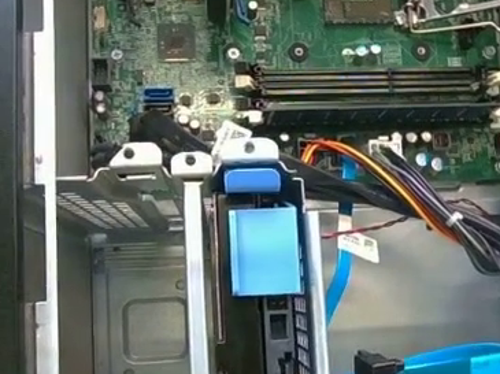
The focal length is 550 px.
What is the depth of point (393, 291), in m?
0.328
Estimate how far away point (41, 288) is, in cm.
14.5
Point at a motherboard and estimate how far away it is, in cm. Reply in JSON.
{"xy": [252, 6], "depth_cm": 31.0}
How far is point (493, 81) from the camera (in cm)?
31.3
